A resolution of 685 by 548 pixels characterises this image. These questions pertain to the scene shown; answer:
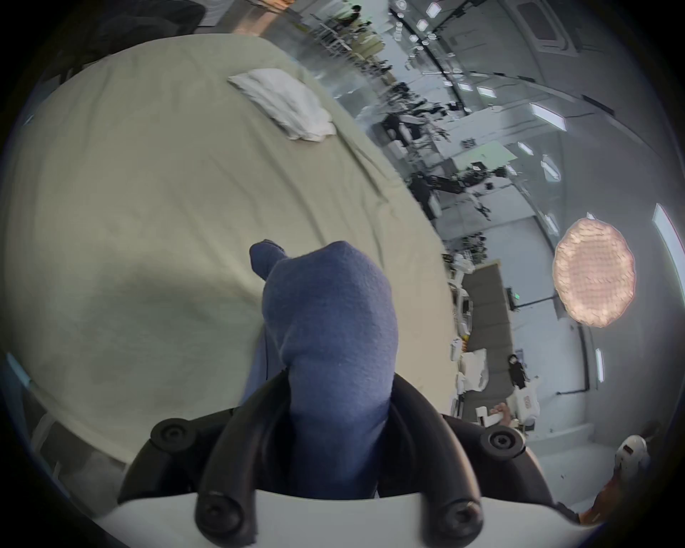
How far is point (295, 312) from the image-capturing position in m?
0.072

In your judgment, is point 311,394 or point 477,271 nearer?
point 311,394

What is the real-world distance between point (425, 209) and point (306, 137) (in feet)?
8.744

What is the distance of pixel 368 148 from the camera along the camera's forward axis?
2.280ft

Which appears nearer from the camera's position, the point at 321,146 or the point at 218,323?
the point at 218,323

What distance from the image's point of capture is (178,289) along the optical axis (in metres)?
0.160

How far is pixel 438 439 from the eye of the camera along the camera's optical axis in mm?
44

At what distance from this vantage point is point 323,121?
43.0cm

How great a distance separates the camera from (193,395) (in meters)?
0.141

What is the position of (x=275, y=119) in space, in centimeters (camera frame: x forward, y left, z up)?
(32.6, 14.1, 32.5)

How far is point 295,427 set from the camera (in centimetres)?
6.1

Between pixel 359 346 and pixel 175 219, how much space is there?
9.21 inches

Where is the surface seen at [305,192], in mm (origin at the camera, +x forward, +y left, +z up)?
(347, 69, 152)

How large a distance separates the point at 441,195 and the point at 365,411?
14.755 feet

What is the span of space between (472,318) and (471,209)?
2.616 meters

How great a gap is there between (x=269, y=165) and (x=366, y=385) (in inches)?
13.71

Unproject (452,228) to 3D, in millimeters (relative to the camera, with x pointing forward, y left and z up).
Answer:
(3023, -1834, 775)

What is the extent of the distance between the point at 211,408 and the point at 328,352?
0.627ft

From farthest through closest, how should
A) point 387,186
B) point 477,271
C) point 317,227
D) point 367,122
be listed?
point 367,122
point 477,271
point 387,186
point 317,227

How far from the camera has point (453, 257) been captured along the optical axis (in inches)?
45.65

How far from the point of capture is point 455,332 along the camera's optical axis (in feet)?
3.350

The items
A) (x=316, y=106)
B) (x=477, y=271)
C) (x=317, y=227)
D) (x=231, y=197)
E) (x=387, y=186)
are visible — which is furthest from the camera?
(x=477, y=271)

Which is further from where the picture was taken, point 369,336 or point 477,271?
point 477,271
